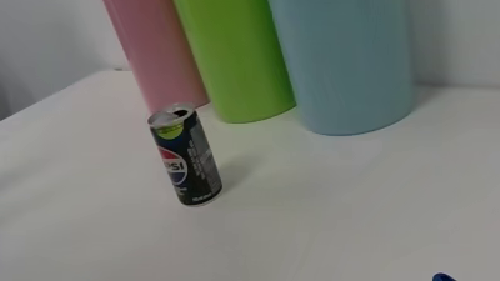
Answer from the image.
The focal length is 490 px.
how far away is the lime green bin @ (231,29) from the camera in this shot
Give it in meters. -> Close to 0.631 meters.
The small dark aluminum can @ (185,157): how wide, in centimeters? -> 5.2 centimeters
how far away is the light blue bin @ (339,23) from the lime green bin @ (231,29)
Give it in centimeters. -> Around 16.1 centimeters, point to point.
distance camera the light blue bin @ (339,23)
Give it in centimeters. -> Approximately 52.3 centimeters.
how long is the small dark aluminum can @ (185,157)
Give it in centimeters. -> It comes to about 11.0 centimeters.
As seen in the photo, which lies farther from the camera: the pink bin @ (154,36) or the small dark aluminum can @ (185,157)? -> The pink bin is the more distant one.
